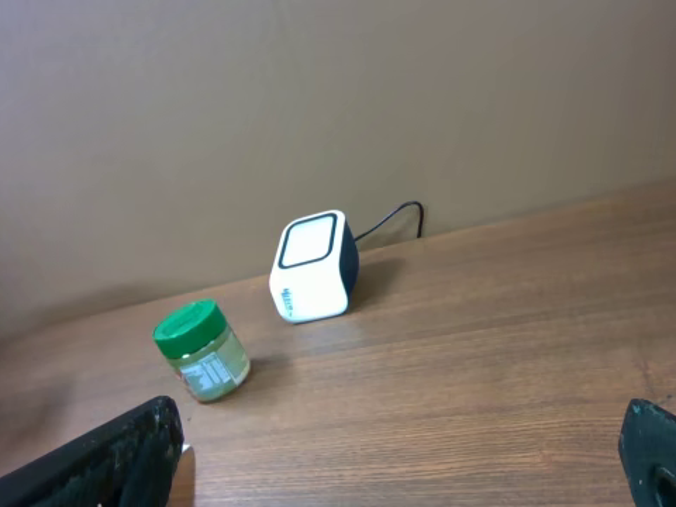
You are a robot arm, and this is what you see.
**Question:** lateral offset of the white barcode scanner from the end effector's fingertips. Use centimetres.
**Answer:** 10.0 centimetres to the left

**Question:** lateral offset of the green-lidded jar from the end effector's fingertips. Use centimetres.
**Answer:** 19.5 centimetres to the left

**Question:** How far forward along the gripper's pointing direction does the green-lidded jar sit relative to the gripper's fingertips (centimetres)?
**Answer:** 28.1 centimetres

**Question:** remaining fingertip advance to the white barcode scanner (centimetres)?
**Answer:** 40.0 centimetres

